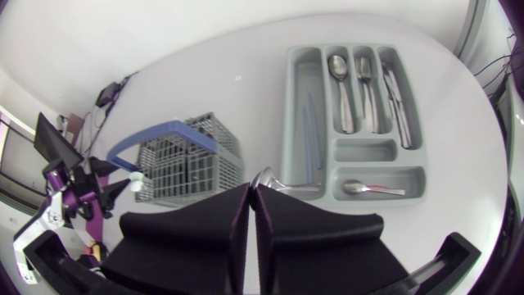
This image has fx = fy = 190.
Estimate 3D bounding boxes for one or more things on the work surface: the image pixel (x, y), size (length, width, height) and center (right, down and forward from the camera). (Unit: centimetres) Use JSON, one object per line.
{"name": "gray cutlery basket", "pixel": [191, 161], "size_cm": [28.8, 15.0, 21.3], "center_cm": [-19.7, 4.7, 33.7]}
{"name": "gray cutlery tray", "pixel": [366, 156], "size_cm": [35.6, 30.3, 5.7], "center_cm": [19.4, -6.7, 32.9]}

